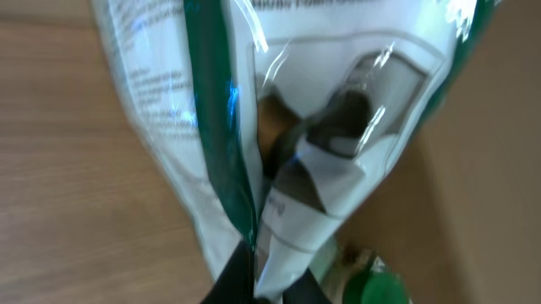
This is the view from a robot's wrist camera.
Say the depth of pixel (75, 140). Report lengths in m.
About 0.244 m from the camera.
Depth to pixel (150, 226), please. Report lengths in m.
Roughly 0.257 m.
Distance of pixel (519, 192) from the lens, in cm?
Pixel (519, 192) sits about 46.6 cm away.
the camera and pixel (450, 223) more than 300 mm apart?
yep
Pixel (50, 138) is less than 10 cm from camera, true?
nope
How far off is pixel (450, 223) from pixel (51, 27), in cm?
Close to 62.0 cm.
